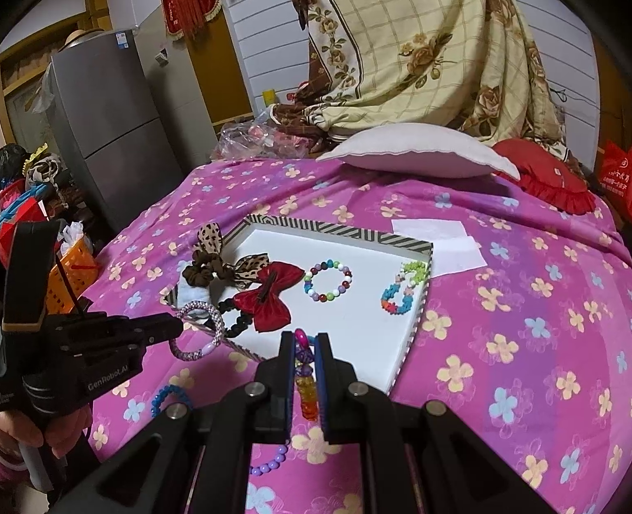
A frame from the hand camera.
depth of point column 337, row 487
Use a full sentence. The depth at point column 337, row 487 is 0.15 meters.
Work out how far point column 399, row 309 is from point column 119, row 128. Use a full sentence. In the real scene, point column 399, row 309 and point column 119, row 128 are separated by 1.53 meters, point to point.
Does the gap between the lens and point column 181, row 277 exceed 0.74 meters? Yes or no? No.
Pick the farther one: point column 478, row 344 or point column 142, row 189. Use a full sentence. Out of point column 478, row 344 and point column 142, row 189, the one further from the camera is point column 142, row 189.
